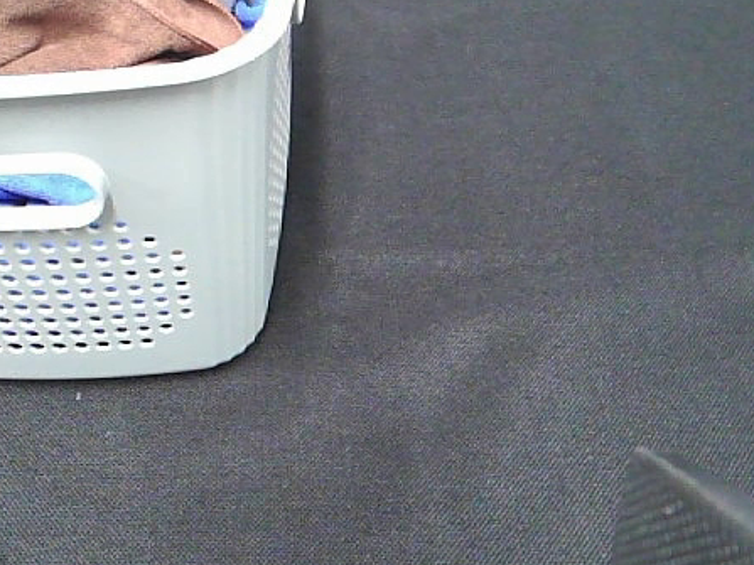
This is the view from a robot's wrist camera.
1. Along the gripper's axis, how far is the grey perforated basket @ 140,280 ahead of the jaws?
23.6 centimetres.
2. Is the grey perforated basket @ 140,280 on the left or right of the gripper as seen in the photo?
Left.
